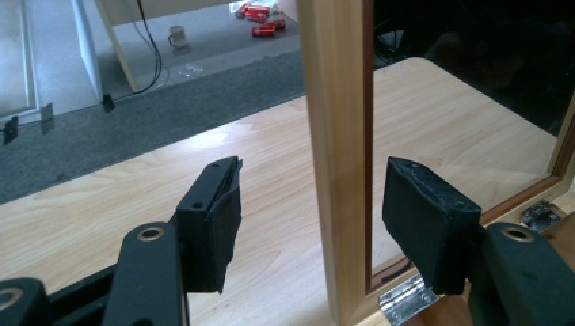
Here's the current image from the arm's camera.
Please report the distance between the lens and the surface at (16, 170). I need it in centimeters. Roughly 112.1 centimeters
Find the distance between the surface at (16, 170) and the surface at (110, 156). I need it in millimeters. Roughly 330 millimeters
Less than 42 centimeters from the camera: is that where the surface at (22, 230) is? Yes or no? Yes
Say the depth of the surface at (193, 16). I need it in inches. Roughly 80.4 inches
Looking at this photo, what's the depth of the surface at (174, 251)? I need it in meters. Roughly 0.062 meters
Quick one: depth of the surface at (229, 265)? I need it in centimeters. Roughly 26.6 centimeters
